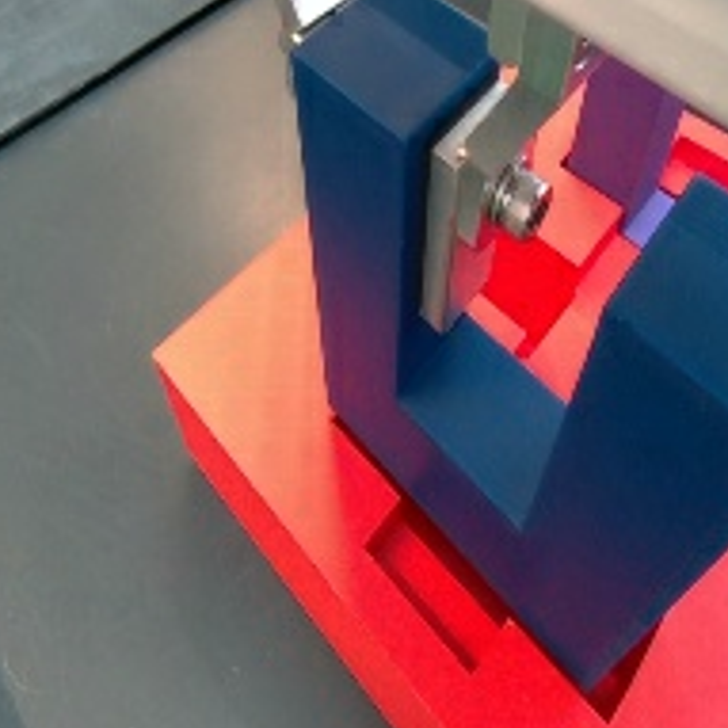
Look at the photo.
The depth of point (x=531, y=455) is 15 centimetres.
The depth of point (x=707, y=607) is 17 centimetres.
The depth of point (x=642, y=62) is 7 centimetres.
